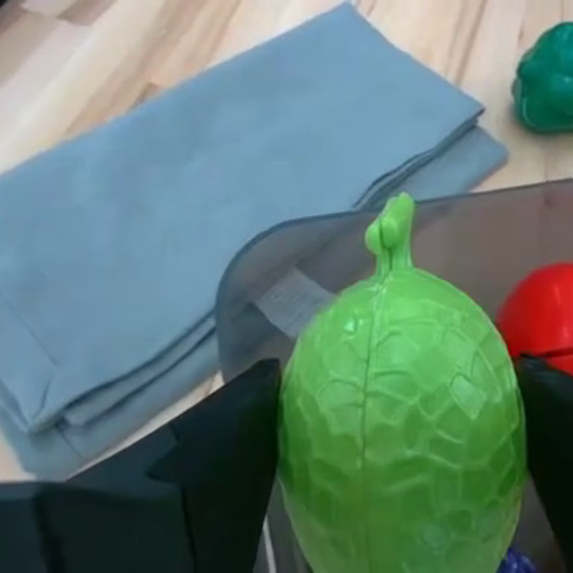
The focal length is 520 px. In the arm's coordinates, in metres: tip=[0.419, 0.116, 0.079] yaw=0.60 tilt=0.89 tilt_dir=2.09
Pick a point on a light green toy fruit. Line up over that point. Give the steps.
Light green toy fruit: pixel (403, 432)
Spot straight below the gripper: (394, 381)
Gap right in the image ≈ -0.004 m
Gap up in the image ≈ -0.019 m
Image right, in the arm's axes = (cos(yaw), sin(yaw)) = (cos(0.60), sin(0.60)) = (0.825, 0.565)
Image up, in the arm's axes = (-sin(yaw), cos(yaw)) = (-0.565, 0.825)
Move = gap right × image right + gap up × image up = -0.004 × (0.825, 0.565) + (-0.019) × (-0.565, 0.825) = (0.007, -0.018) m
New position = tip + move = (0.419, 0.116) + (0.007, -0.018) = (0.426, 0.098) m
Length of the move = √(0.007² + (-0.018)²) = 0.019 m
Lined up before moving (within 0.02 m)? 0.019 < 0.02, so yes
